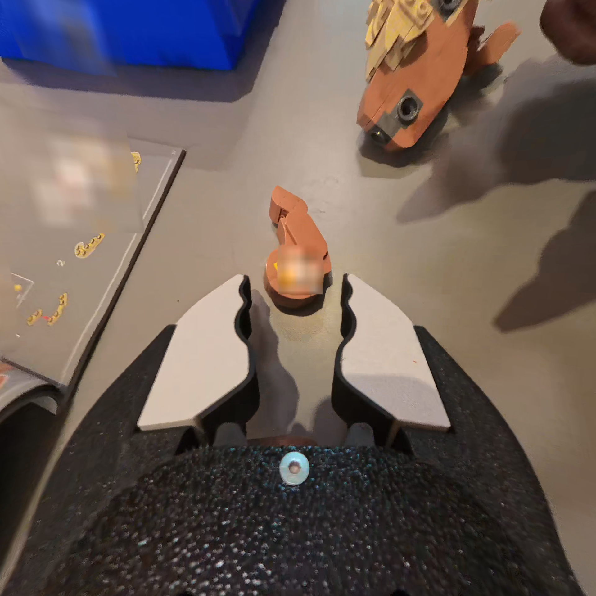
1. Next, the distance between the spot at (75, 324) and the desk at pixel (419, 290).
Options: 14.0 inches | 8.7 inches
8.7 inches
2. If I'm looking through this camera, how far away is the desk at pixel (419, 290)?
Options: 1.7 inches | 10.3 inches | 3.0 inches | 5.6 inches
5.6 inches
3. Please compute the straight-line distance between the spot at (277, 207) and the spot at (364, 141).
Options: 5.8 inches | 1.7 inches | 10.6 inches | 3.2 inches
3.2 inches
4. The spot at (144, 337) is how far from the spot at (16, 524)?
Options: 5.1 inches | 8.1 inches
5.1 inches
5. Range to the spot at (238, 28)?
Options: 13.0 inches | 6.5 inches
6.5 inches
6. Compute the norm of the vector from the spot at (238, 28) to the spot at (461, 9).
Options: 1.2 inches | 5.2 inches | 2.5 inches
5.2 inches
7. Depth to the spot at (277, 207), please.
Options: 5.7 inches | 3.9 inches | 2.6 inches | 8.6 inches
5.7 inches
